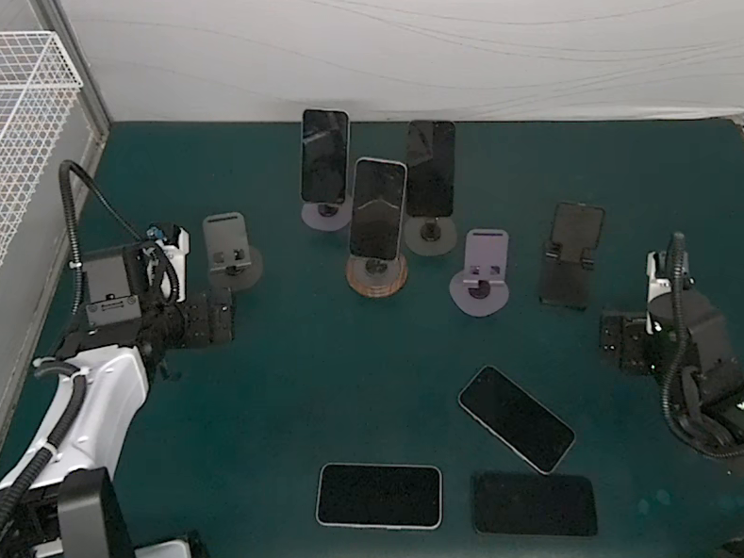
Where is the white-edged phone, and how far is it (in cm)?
(363, 495), 82.5 cm
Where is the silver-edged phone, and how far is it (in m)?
(534, 432), 0.894 m
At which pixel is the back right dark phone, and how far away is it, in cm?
(431, 151), 100.8 cm
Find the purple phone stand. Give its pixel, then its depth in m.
(482, 288), 1.011 m
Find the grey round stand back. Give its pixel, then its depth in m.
(426, 237), 1.096 m
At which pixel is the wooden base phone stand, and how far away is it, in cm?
(373, 277), 103.8 cm
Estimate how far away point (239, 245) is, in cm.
98.9
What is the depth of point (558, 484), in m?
0.845
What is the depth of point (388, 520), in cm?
80.5
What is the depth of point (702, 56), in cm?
118.0
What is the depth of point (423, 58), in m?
1.171
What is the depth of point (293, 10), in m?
1.093
